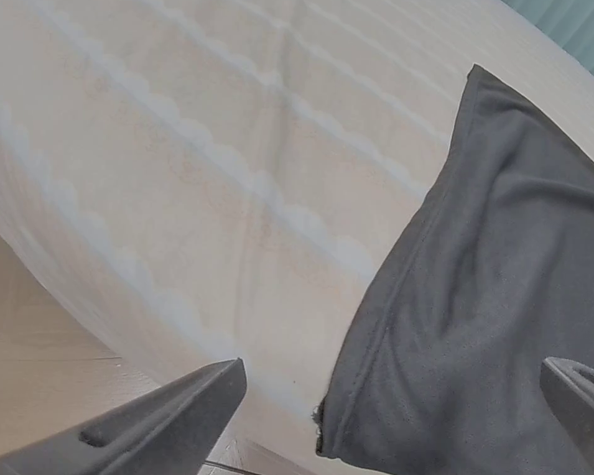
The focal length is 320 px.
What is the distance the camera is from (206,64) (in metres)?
0.214

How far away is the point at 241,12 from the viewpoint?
0.260 metres

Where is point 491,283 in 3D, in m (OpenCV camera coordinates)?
(0.116, 0.031, 0.172)

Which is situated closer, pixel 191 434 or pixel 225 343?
pixel 191 434

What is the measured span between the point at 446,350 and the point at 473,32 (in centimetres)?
56.1

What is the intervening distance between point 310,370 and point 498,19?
3.021ft

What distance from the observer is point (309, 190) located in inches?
7.16

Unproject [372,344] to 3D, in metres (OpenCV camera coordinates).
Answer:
(0.033, 0.049, 0.142)

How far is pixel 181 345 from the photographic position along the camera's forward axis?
0.485 ft

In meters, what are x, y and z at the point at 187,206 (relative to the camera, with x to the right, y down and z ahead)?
(-0.055, -0.015, 0.163)

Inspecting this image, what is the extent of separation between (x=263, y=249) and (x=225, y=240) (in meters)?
0.019

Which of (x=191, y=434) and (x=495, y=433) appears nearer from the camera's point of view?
(x=191, y=434)

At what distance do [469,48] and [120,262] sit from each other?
504 millimetres

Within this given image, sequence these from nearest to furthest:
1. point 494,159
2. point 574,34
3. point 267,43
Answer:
point 494,159, point 267,43, point 574,34

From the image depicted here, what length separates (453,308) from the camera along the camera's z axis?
15.7 cm

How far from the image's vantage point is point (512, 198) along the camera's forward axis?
22.0cm

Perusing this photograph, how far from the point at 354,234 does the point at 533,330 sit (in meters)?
0.130

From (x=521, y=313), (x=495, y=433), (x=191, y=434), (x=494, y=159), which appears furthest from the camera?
(x=494, y=159)

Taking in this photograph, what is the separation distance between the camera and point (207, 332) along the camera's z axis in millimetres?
145

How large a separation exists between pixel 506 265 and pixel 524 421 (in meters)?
0.100

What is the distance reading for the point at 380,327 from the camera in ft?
0.479

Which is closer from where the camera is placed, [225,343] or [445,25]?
[225,343]

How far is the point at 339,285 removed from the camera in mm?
159
